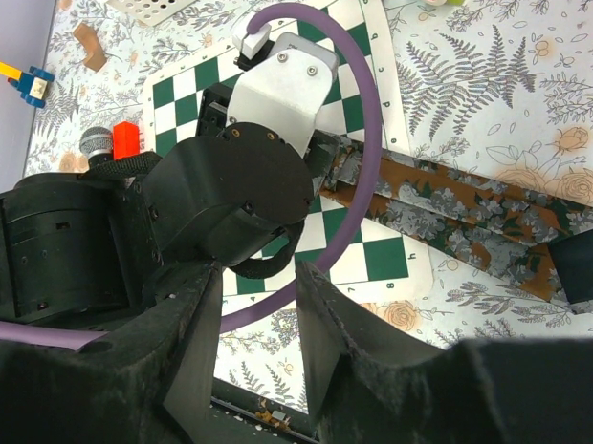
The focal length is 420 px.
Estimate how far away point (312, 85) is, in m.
0.245
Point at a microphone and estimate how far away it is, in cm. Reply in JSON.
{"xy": [97, 137], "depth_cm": 55.6}
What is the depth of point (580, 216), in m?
0.306
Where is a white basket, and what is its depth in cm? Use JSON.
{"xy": [150, 9], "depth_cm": 55.0}
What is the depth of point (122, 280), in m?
0.199
